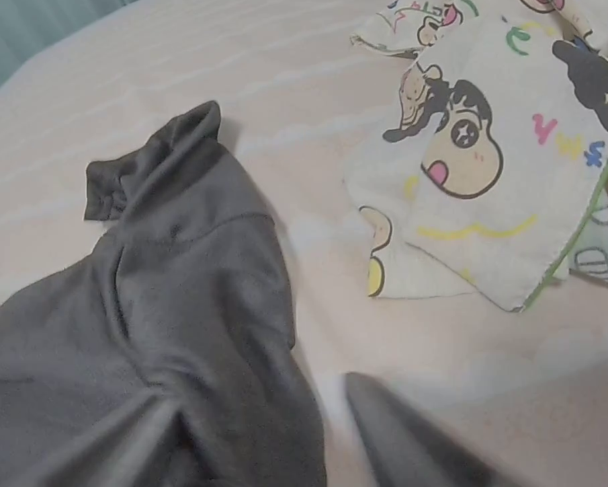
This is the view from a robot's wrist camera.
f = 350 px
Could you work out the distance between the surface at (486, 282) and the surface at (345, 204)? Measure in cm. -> 7.3
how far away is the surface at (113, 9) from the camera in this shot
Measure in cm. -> 108.8
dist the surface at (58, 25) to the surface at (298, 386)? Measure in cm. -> 175.9
